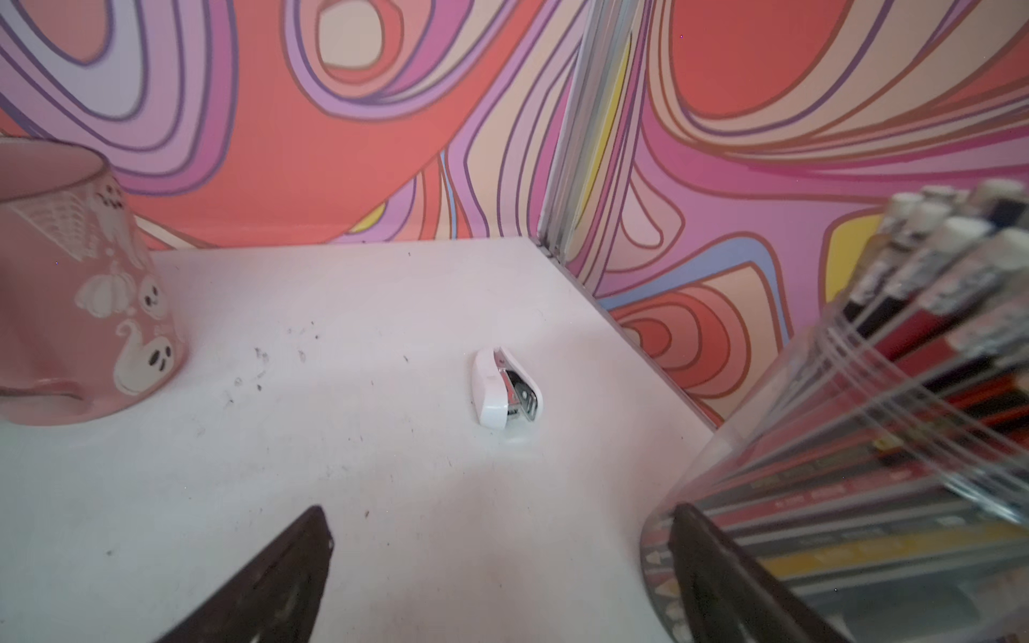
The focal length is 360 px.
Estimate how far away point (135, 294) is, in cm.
19.3
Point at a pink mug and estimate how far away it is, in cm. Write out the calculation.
Location: (91, 333)
Edges: (92, 151), (92, 418)
Span in pixels = 418 − 151 = 267 px
Real span ≈ 13.3 cm
Distance = focal length × real span / span in pixels = 360 × 13.3 / 267 = 17.9 cm
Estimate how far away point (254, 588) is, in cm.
6.7
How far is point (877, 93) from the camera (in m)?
0.218
